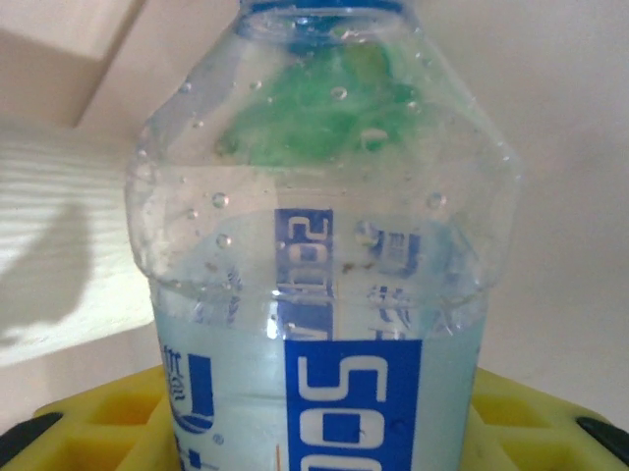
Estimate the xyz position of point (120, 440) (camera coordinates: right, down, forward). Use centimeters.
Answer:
(-3.0, 3.2, 6.0)

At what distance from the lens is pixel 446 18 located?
0.202 meters

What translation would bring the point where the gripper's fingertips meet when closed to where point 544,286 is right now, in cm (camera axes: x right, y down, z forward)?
(10.6, -1.0, 8.4)

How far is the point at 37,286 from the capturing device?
29.9cm

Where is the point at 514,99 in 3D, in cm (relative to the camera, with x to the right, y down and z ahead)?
(9.6, -6.5, 18.3)

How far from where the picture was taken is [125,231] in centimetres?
34.9

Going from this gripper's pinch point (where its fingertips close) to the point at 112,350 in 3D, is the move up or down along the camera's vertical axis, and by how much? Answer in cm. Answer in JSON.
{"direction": "down", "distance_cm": 12.6}

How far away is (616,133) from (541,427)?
0.148 metres

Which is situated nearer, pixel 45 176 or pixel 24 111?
pixel 45 176

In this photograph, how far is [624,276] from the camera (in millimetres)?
158

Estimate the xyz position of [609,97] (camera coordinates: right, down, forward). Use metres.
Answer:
(0.124, -0.057, 0.159)

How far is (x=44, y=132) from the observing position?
0.339 m

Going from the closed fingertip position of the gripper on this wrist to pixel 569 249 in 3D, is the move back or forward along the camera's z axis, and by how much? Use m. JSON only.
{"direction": "forward", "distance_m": 0.077}

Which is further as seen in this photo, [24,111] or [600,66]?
[24,111]

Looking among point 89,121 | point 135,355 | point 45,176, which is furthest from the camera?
point 89,121

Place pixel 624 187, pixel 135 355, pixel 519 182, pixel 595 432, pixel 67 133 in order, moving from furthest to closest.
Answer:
pixel 135 355, pixel 67 133, pixel 519 182, pixel 624 187, pixel 595 432

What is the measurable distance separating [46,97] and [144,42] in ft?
0.786

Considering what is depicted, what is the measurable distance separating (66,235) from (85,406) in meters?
0.294

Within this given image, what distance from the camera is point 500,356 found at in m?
0.192

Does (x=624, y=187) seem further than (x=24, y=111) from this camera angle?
No

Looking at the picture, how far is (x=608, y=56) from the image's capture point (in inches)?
6.24

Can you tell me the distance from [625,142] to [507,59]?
0.211ft

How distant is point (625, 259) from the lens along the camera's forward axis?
0.158m

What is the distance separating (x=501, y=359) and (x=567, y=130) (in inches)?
4.43

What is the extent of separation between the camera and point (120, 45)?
0.473 meters

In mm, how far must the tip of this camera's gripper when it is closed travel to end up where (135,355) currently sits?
460
